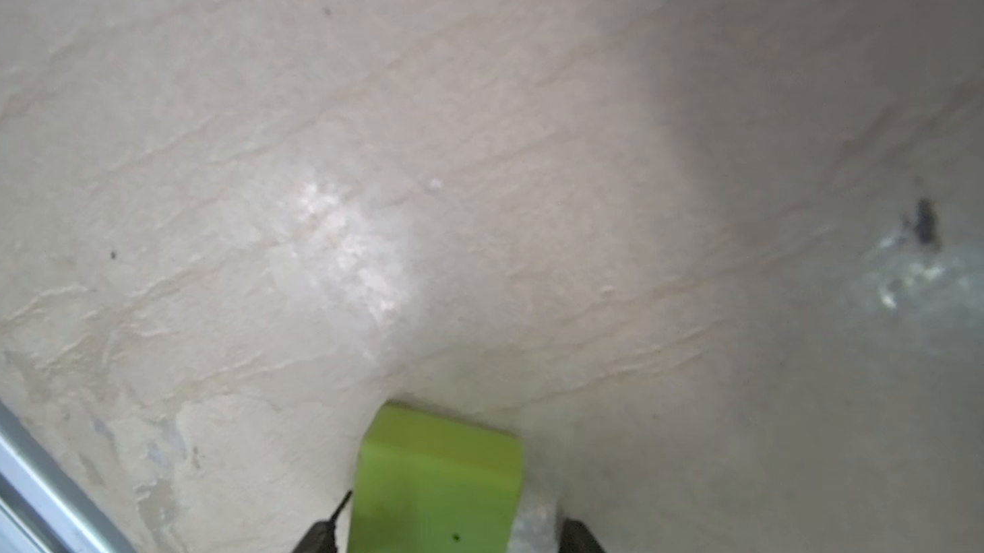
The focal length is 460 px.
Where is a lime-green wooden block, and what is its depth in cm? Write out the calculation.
Pixel: (439, 471)
Edge pixels: (354, 485), (510, 526)
Size in pixels = √((510 − 354)² + (526 − 485)²) = 161 px
Physical size ≈ 3.1 cm
Depth = focal length × physical size / size in pixels = 460 × 3.1 / 161 = 8.9 cm
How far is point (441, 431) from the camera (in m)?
0.092
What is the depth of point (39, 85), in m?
0.092
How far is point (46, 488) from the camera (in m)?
0.121
